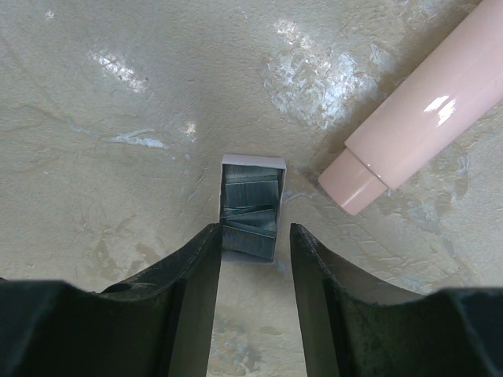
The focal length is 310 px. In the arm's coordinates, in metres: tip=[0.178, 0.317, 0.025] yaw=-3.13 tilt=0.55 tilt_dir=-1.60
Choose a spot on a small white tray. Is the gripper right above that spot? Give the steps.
Small white tray: pixel (251, 162)
Going straight down, the gripper lands at: (254, 229)
Offset right in the image: about -0.002 m
Offset up in the image: about 0.032 m
Image right, in the arm's axes = (cos(yaw), sin(yaw)) = (cos(-3.13), sin(-3.13)) = (-1.000, -0.012)
Image up, in the arm's axes = (-sin(yaw), cos(yaw)) = (0.012, -1.000)
Move = offset right * image right + offset up * image up = -0.002 * (-1.000, -0.012) + 0.032 * (0.012, -1.000) = (0.002, -0.032) m
Target = tip + move = (0.178, 0.317) + (0.002, -0.032) = (0.180, 0.285) m
Length of the move = sqrt(0.002^2 + (-0.032)^2) = 0.032 m
Lined up (within 0.02 m)? 0.032 >= 0.02, so no
